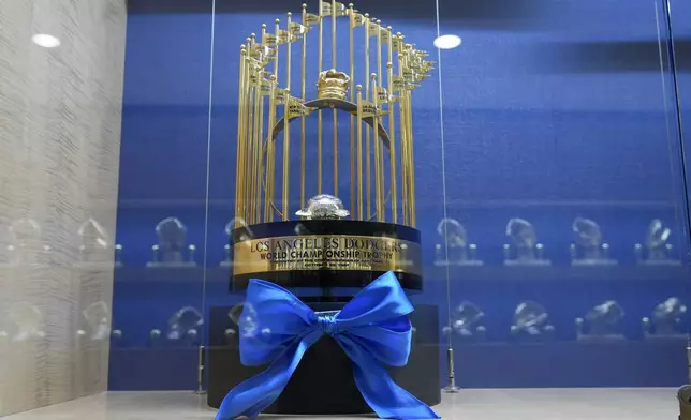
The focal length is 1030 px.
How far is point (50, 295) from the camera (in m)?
1.31
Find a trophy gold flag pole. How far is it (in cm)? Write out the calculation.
Position in the image: (367, 129)
Opposite edges: (365, 13), (367, 219)
Apparent size = √((367 − 365)² + (219 − 13)²) = 206 px
Physical size ≈ 29.1 cm
Distance = focal length × physical size / apparent size = 1030 × 29.1 / 206 = 145.5 cm
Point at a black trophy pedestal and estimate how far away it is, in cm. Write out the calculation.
Position in the image: (325, 368)
Opposite edges: (207, 370), (437, 365)
Apparent size = √((437 − 207)² + (370 − 365)²) = 230 px
Physical size ≈ 27.4 cm
Distance = focal length × physical size / apparent size = 1030 × 27.4 / 230 = 122.7 cm
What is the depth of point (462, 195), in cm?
156.9
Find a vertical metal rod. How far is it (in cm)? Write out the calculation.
Position in the image: (288, 128)
Opposite edges: (285, 220), (288, 12)
Apparent size = √((288 − 285)² + (220 − 12)²) = 208 px
Physical size ≈ 28.4 cm
Distance = focal length × physical size / apparent size = 1030 × 28.4 / 208 = 140.6 cm
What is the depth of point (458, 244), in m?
1.55
